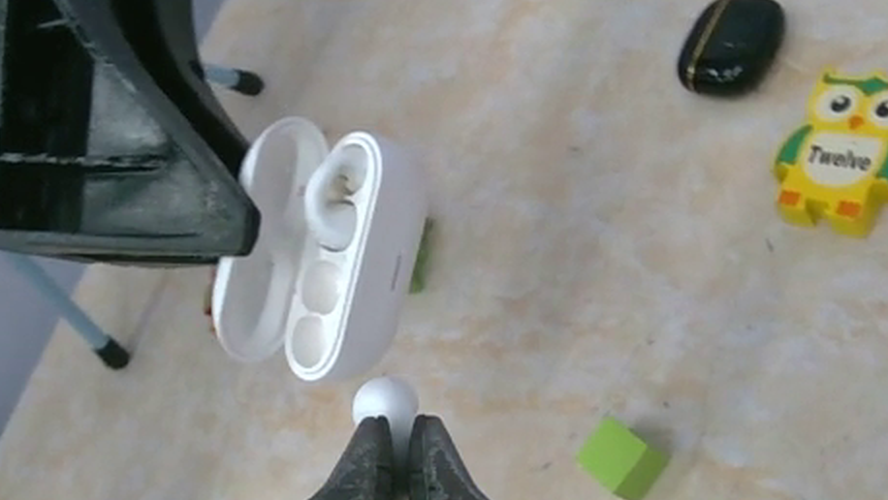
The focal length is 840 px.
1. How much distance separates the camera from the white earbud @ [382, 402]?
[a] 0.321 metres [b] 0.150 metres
[b] 0.150 metres
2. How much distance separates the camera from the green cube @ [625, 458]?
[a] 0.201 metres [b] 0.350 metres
[b] 0.350 metres
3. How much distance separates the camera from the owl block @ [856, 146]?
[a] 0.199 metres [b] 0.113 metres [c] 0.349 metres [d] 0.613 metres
[c] 0.349 metres
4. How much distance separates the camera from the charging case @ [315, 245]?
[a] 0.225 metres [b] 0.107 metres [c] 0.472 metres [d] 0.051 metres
[a] 0.225 metres
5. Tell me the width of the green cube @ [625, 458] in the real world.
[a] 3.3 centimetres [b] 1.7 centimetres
[a] 3.3 centimetres
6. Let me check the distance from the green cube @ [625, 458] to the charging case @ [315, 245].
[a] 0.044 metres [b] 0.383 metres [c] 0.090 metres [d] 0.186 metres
[d] 0.186 metres
